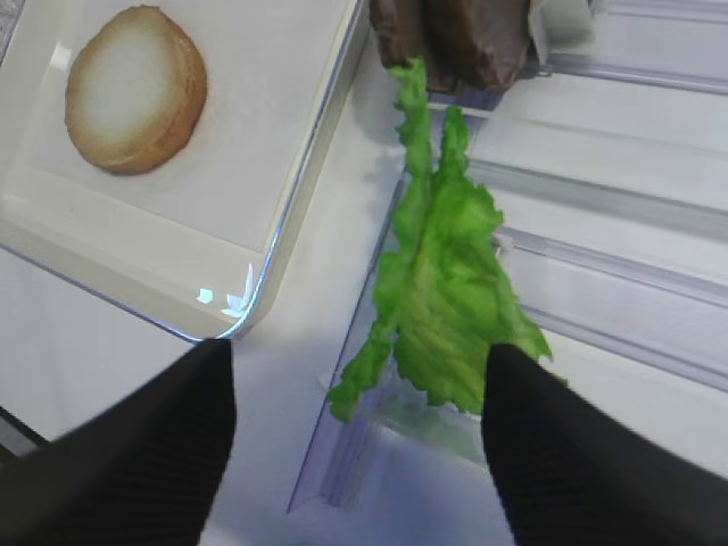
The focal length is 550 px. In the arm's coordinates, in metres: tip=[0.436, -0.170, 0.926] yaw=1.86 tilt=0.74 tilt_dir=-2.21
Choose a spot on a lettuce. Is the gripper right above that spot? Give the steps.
Lettuce: pixel (446, 302)
Where the gripper would land: (468, 367)
Gap right in the picture ≈ 0.003 m
Gap up in the picture ≈ 0.020 m
Picture right, in the arm's axes = (cos(yaw), sin(yaw)) = (cos(1.86), sin(1.86)) = (-0.285, 0.958)
Picture up, in the arm's axes = (-sin(yaw), cos(yaw)) = (-0.958, -0.285)
Move = gap right · picture right + gap up · picture up = 0.003 · (-0.285, 0.958) + 0.020 · (-0.958, -0.285) = (-0.020, -0.003) m
Goal = tip + move = (0.436, -0.170) + (-0.020, -0.003) = (0.416, -0.173) m
Distance to move = √((-0.020)² + (-0.003)²) = 0.02022 m
Lined up (within 0.02 m)? 0.02022 ≥ 0.02, so no
